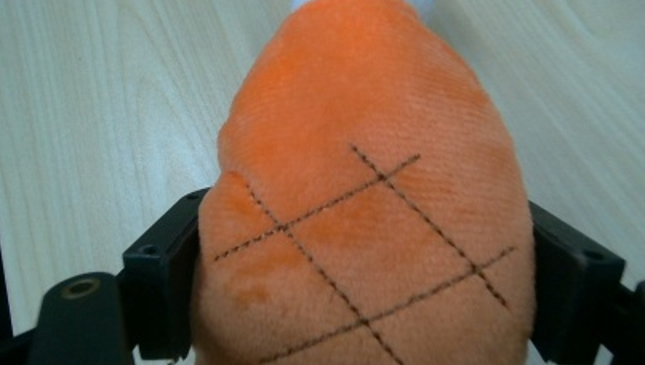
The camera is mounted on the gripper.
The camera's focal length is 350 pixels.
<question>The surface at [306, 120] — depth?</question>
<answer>60 millimeters or so.</answer>
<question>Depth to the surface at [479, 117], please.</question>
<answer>Estimated at 64 millimeters.</answer>
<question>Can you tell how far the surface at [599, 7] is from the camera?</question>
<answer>The camera is 131 millimeters from the surface at [599, 7].</answer>
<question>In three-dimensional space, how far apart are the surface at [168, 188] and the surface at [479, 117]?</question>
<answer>It comes to 106 millimeters.</answer>
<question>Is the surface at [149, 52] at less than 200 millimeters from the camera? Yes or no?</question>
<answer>yes</answer>
